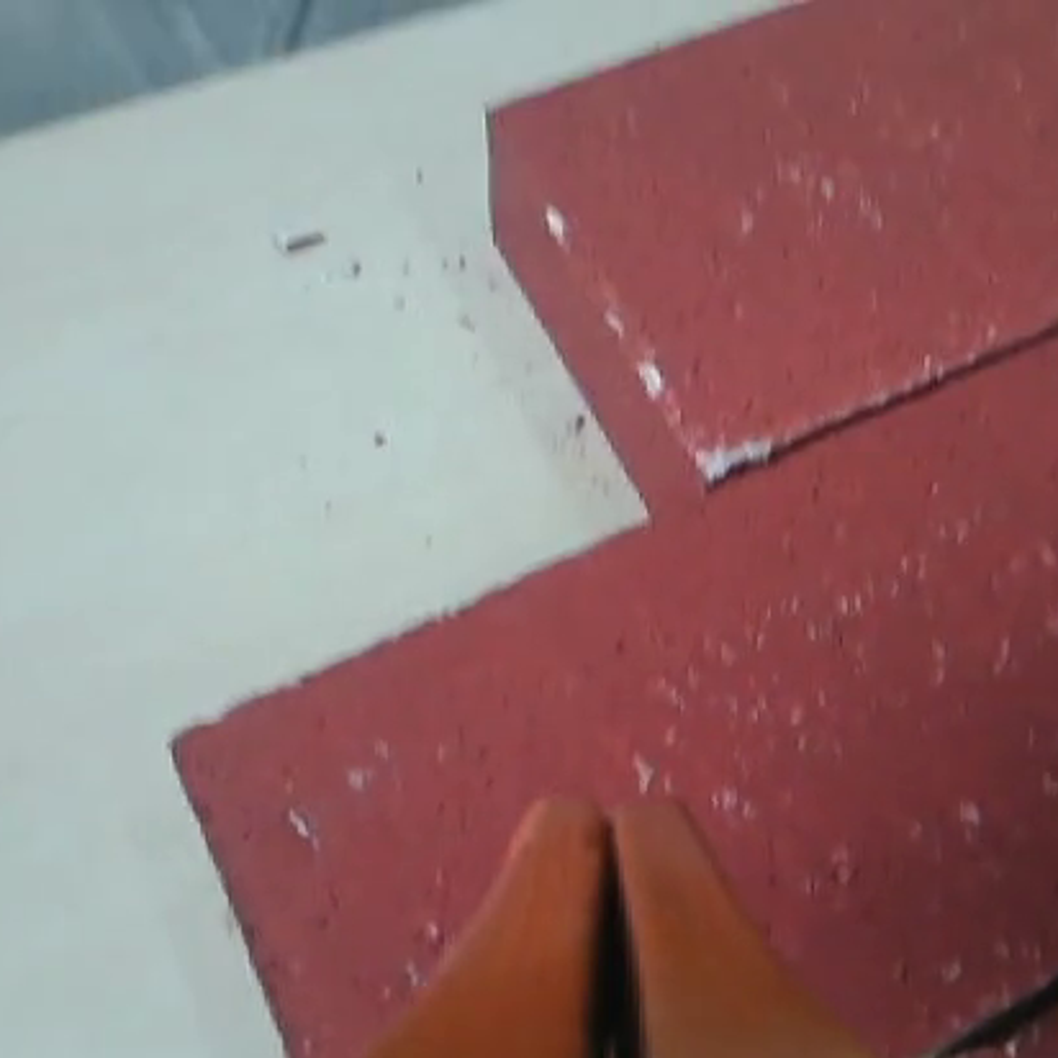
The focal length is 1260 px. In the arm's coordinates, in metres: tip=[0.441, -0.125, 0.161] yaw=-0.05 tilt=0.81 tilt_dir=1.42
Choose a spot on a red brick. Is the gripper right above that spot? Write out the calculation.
Red brick: at (823, 204)
Spot straight below the gripper: (528, 1029)
Error right in the picture ≈ 0.072 m
Error up in the picture ≈ 0.204 m
Picture right, in the arm's axes = (cos(yaw), sin(yaw)) = (cos(-0.05), sin(-0.05)) = (0.999, -0.050)
Picture up, in the arm's axes = (-sin(yaw), cos(yaw)) = (0.050, 0.999)
Move = error right · picture right + error up · picture up = 0.072 · (0.999, -0.050) + 0.204 · (0.050, 0.999) = (0.082, 0.200) m
New position = tip + move = (0.441, -0.125) + (0.082, 0.200) = (0.523, 0.075) m
Length of the move = √(0.082² + 0.200²) = 0.216 m
Lined up (within 0.02 m)? 0.216 ≥ 0.02, so no
